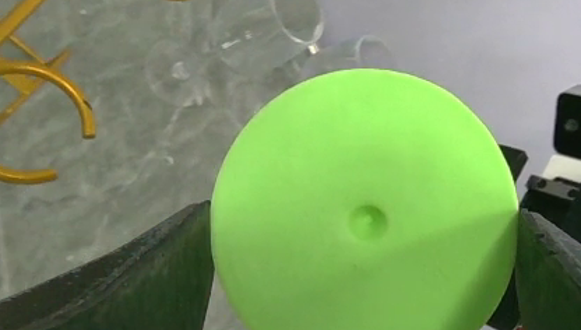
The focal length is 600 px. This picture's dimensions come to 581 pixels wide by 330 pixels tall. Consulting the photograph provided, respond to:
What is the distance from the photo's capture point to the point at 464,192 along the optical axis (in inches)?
5.39

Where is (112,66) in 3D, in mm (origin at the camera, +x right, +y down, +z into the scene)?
(-160, -91, 584)

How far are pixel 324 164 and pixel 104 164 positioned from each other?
449 millimetres

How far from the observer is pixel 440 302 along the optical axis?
0.14 meters

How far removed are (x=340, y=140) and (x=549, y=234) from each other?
5.2 cm

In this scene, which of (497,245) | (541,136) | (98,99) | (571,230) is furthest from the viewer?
(541,136)

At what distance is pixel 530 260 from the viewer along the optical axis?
0.406 feet

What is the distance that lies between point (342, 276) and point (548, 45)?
1.933ft

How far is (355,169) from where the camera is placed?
0.14 metres

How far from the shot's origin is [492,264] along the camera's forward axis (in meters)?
0.14

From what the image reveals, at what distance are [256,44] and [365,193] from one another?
0.40 m

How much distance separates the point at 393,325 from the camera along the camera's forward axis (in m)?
0.14

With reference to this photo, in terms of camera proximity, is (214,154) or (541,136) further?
(541,136)

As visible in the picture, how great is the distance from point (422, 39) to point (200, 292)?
64.6 centimetres

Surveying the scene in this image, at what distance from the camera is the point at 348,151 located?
0.464 ft

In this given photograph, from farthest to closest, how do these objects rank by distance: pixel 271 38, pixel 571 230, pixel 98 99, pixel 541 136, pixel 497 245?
pixel 541 136 → pixel 98 99 → pixel 271 38 → pixel 571 230 → pixel 497 245

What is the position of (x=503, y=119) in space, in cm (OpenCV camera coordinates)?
(26.1, -5.6, 71.1)

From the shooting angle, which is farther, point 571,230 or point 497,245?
point 571,230

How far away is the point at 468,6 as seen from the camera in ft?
2.22

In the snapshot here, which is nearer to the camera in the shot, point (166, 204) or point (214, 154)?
point (166, 204)

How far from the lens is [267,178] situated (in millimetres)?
145

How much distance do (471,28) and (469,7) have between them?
0.082ft

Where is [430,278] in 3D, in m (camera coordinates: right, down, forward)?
(0.033, 0.026, 0.137)
